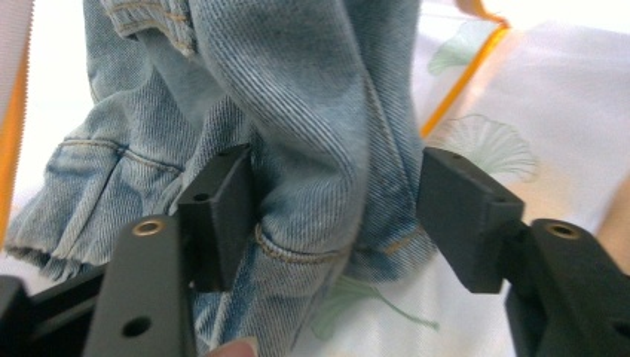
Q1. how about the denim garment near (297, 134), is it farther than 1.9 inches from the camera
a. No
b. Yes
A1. b.

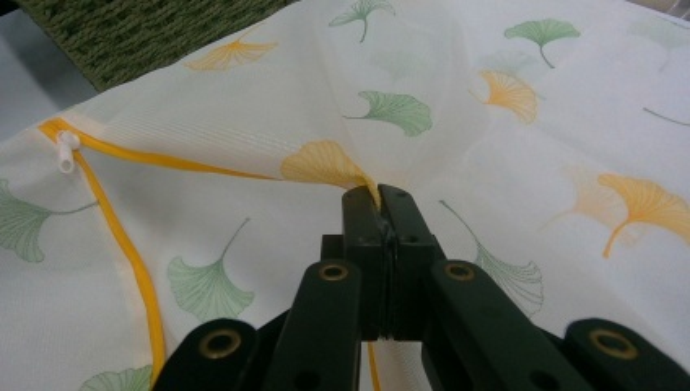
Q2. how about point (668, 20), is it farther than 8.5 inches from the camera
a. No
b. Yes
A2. b.

